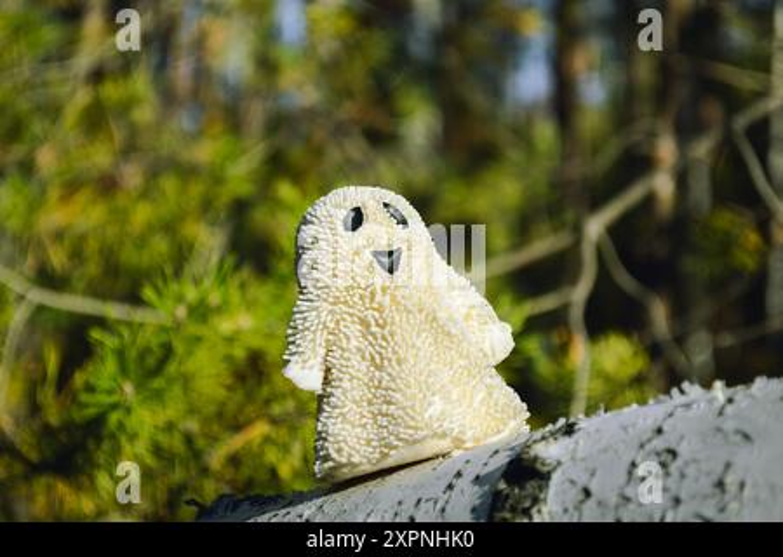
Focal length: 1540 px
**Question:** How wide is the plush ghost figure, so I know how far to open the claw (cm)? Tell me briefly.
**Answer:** Edge to edge, the plush ghost figure spans 10 centimeters.

